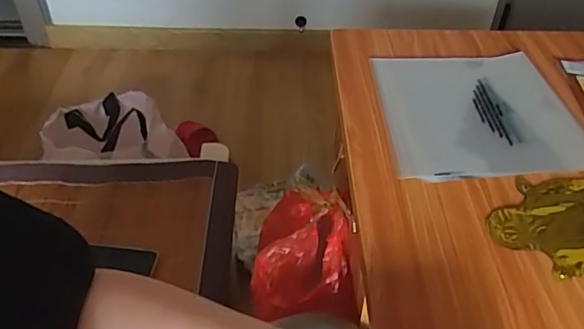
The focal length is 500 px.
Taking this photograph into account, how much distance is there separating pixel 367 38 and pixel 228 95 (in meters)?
1.38

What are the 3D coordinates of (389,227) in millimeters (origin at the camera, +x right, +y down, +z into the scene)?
(85, 53, 432)

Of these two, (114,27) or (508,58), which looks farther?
(114,27)

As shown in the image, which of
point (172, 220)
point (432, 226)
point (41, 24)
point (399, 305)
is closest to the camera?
point (399, 305)

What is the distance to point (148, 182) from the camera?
902mm

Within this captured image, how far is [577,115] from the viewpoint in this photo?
0.52 m

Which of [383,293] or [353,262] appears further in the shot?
[353,262]

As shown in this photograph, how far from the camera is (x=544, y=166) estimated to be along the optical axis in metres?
0.48

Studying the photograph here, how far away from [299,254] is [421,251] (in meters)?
0.25

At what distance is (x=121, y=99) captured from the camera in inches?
54.36

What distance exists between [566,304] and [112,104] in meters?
1.23

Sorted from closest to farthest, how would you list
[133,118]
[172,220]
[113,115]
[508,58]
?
1. [508,58]
2. [172,220]
3. [133,118]
4. [113,115]

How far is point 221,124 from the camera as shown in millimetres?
2023

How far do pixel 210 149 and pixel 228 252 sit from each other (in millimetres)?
196

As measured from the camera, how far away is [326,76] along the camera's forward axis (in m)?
1.83

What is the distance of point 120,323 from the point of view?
1.195ft

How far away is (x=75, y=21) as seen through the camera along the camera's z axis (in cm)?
191.0

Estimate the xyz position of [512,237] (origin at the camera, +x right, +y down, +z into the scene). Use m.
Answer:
(0.193, 0.063, 0.428)

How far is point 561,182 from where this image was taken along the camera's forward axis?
18.44 inches

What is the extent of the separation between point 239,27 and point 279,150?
0.49 meters

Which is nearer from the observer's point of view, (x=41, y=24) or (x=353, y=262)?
(x=353, y=262)

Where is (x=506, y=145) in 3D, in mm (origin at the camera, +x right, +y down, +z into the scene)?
(224, -20, 502)

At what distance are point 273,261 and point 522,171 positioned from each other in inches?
12.31
